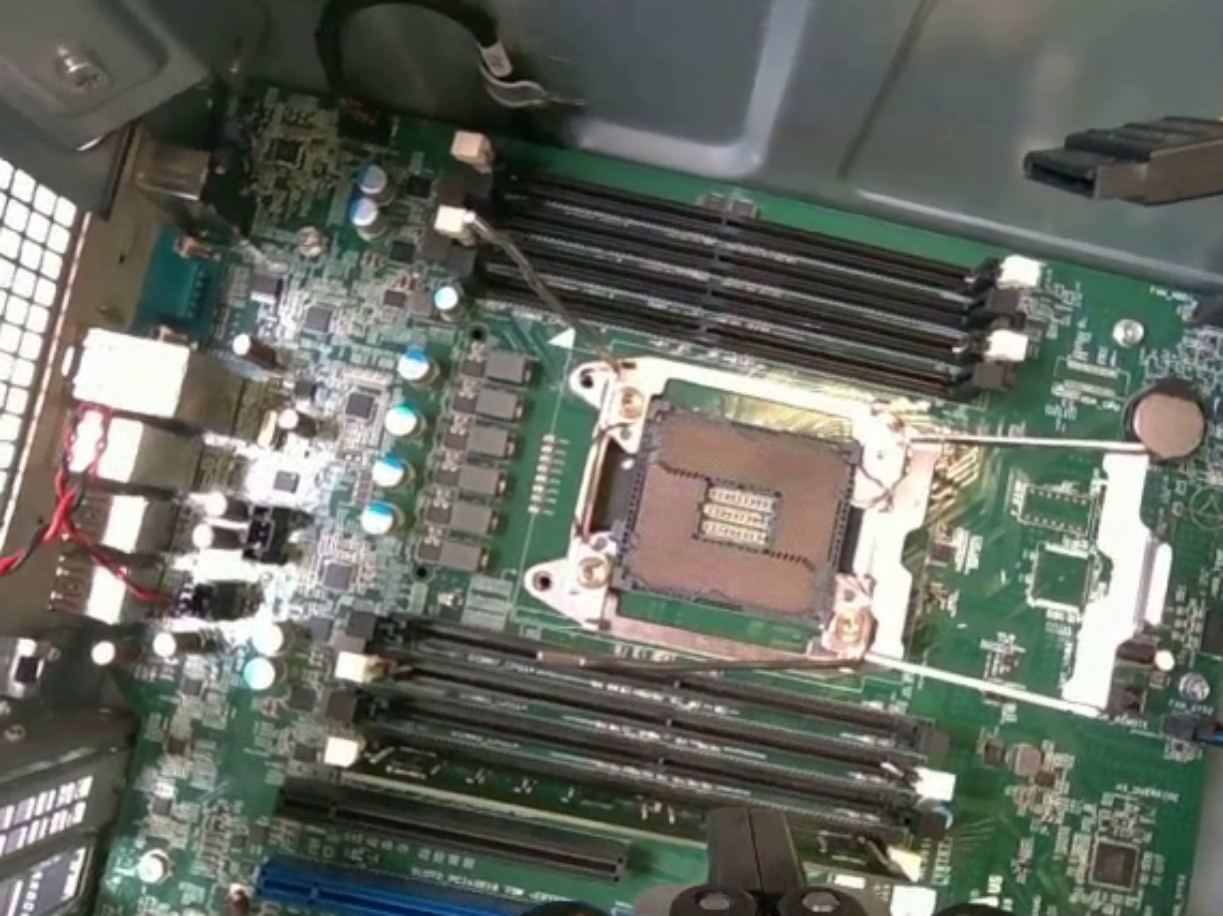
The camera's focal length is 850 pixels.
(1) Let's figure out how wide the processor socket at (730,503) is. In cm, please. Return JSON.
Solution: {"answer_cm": 5.8}
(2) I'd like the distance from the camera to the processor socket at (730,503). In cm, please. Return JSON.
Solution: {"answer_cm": 23.2}
